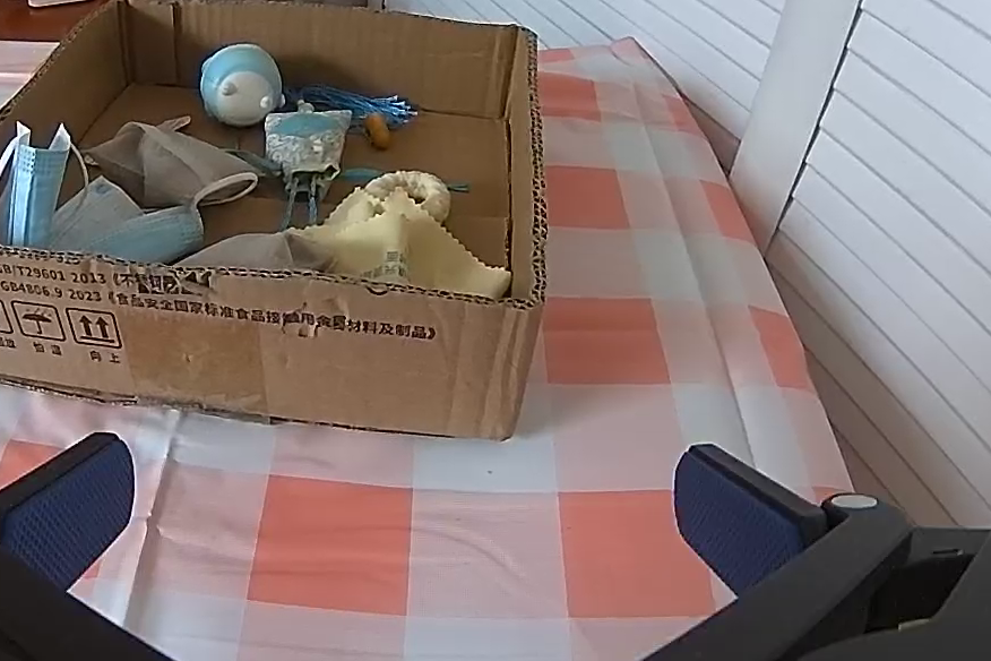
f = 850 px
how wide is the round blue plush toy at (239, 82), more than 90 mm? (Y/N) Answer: N
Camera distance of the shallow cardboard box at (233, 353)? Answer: Roughly 309 mm from the viewpoint.
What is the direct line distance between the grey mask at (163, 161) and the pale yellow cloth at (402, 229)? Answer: I'd say 122 mm.
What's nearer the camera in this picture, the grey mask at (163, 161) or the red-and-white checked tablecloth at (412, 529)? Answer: The red-and-white checked tablecloth, it seems.
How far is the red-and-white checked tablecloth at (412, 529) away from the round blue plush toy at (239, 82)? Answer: ~264 mm
